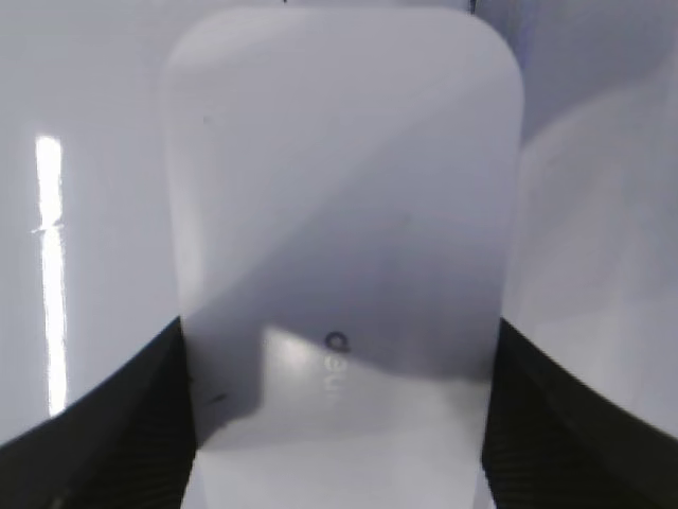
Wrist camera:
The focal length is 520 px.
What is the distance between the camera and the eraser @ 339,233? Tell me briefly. 9.9 centimetres, roughly.
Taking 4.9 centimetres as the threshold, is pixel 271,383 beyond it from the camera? Yes
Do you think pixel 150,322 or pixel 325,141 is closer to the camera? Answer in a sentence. Pixel 325,141 is closest.
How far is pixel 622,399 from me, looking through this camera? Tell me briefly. Estimated at 18.1 centimetres.
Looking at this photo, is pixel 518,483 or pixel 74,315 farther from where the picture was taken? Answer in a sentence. Pixel 74,315 is more distant.
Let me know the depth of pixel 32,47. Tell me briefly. About 16.7 centimetres.
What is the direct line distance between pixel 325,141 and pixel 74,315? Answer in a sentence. That's roughly 14.0 centimetres.
